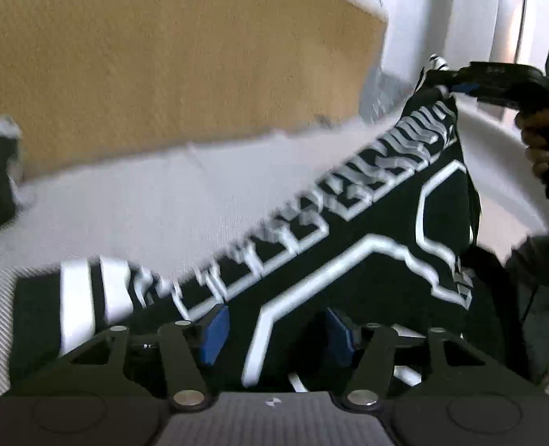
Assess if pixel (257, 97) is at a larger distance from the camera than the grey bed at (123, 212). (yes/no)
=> Yes.
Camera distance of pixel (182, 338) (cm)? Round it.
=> Estimated at 9 centimetres.
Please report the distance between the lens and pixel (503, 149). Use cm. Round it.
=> Somewhere near 55 centimetres.
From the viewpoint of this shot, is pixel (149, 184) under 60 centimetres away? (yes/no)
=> Yes.
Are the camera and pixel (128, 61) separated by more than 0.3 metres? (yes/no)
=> Yes.
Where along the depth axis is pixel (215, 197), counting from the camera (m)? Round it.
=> Roughly 0.36 metres.
